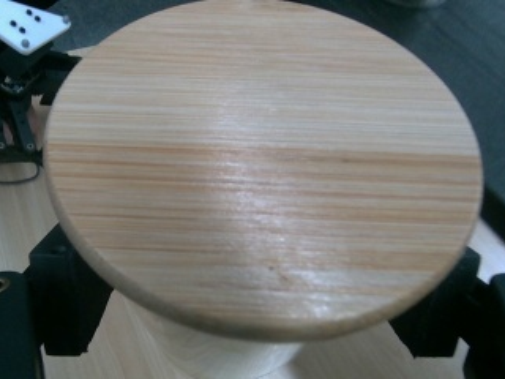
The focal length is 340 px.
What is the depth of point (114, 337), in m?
0.301
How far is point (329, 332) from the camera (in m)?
0.049
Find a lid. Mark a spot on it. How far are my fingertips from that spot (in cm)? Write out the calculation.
Where the fingertips would meet: pixel (233, 209), depth: about 11.2 cm
Lid: pixel (267, 158), depth: about 6.2 cm
Ahead = object depth - fingertip depth = 6.2 - 11.2 = -5.0 cm
Right of the fingertips: about 0.2 cm
Down from the fingertips: about -1.2 cm
Straight-line distance = sqrt(ahead^2 + right^2 + down^2) = sqrt((-5.0)^2 + 0.2^2 + (-1.2)^2) = 5.1 cm
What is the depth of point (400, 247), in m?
0.054
